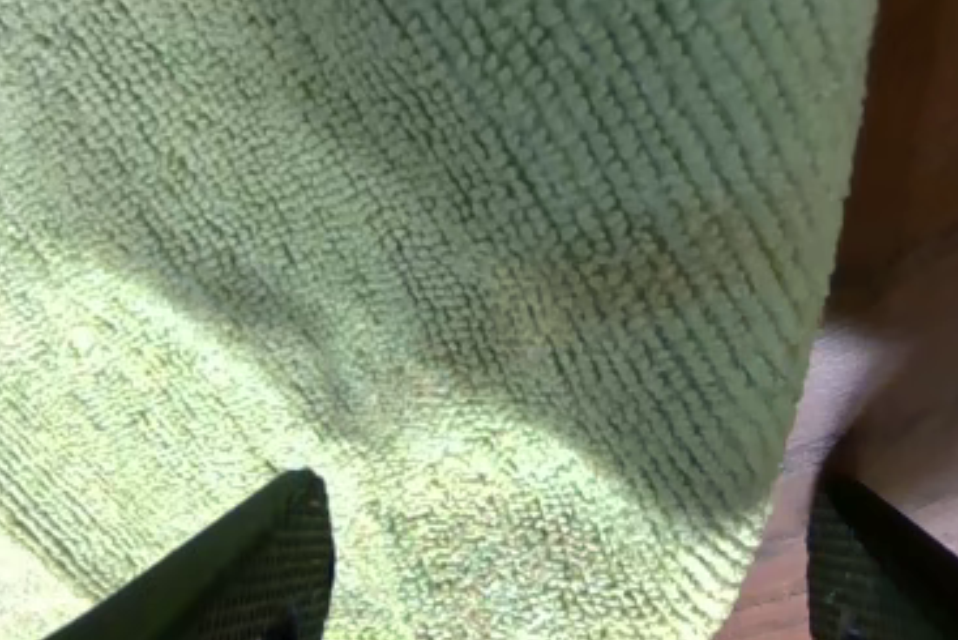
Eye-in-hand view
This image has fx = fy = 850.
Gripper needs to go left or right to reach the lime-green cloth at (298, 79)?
I'd say left.
